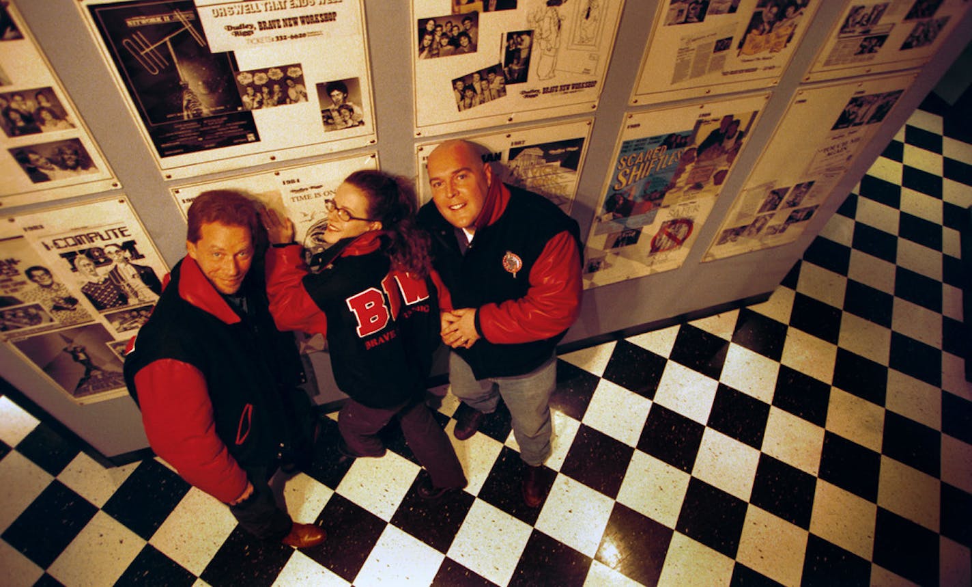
(1) quick q: the black and white photograph located at (54,160) under 2 feet from the cam? Return a boolean.
Solution: False
(2) If you stretched a string from the man with reddish hair located at (224,374) straight to the black floor tile located at (147,497), how long would it be?
Solution: 3.6 feet
(3) Which is the more distant of the man with reddish hair and the black floor tile located at (147,497)?
Solution: The black floor tile
(4) Give me the range from the camera to point (644,329).
Solution: 9.7 feet
(5) Find which of point (869,15) and point (958,308) lies farther from the camera.
Solution: Point (958,308)
(6) Distance, point (644,329) to the black and white photograph located at (54,160)?
Solution: 8.2 feet
(7) Give me the direct distance from point (869,15) to point (601,474).
Solution: 6.3 feet
(8) Tell me the distance from the camera to point (601,474).
Solution: 8.0 feet
